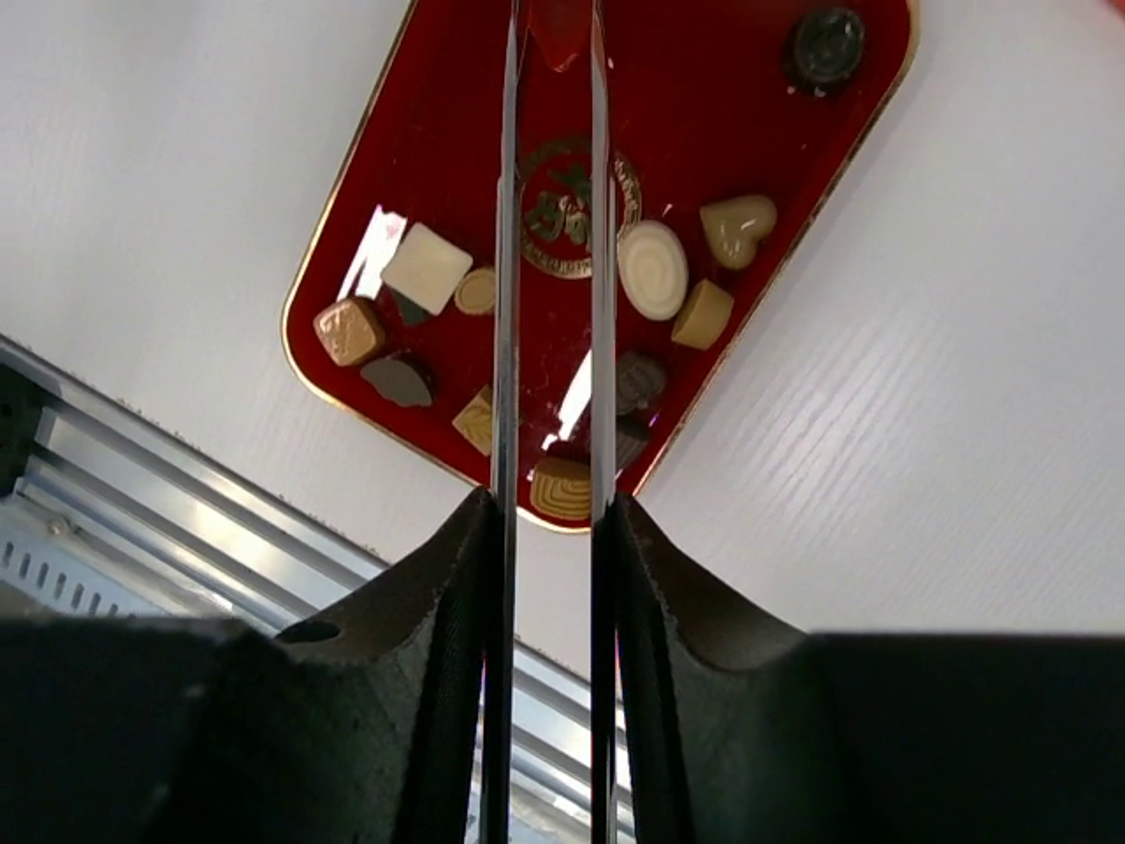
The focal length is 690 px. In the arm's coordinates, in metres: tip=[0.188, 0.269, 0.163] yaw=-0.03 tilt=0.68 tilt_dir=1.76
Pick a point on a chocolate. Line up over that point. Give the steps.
Chocolate: at (399, 378)
Spot straight below the gripper: (616, 397)
Gap right in the image ≈ -0.092 m
Gap up in the image ≈ 0.004 m
Image right, in the arm's axes = (cos(yaw), sin(yaw)) = (cos(-0.03), sin(-0.03)) = (1.000, -0.030)
Image up, in the arm's axes = (-sin(yaw), cos(yaw)) = (0.030, 1.000)
Move = gap right × image right + gap up × image up = -0.092 × (1.000, -0.030) + 0.004 × (0.030, 1.000) = (-0.092, 0.007) m
New position = tip + move = (0.188, 0.269) + (-0.092, 0.007) = (0.096, 0.276) m
Distance to move = √((-0.092)² + 0.007²) = 0.092 m
Lined up already (within 0.02 m)? 0.092 ≥ 0.02, so no
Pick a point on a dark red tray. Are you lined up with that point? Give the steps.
Dark red tray: at (712, 123)
Spot straight below the gripper: (616, 397)
Gap right in the image ≈ 0.034 m
Gap up in the image ≈ 0.104 m
Image right, in the arm's axes = (cos(yaw), sin(yaw)) = (cos(-0.03), sin(-0.03)) = (1.000, -0.030)
Image up, in the arm's axes = (-sin(yaw), cos(yaw)) = (0.030, 1.000)
Move = gap right × image right + gap up × image up = 0.034 × (1.000, -0.030) + 0.104 × (0.030, 1.000) = (0.037, 0.103) m
New position = tip + move = (0.188, 0.269) + (0.037, 0.103) = (0.225, 0.372) m
Distance to move = √(0.037² + 0.103²) = 0.109 m
Lined up (within 0.02 m)? 0.109 ≥ 0.02, so no
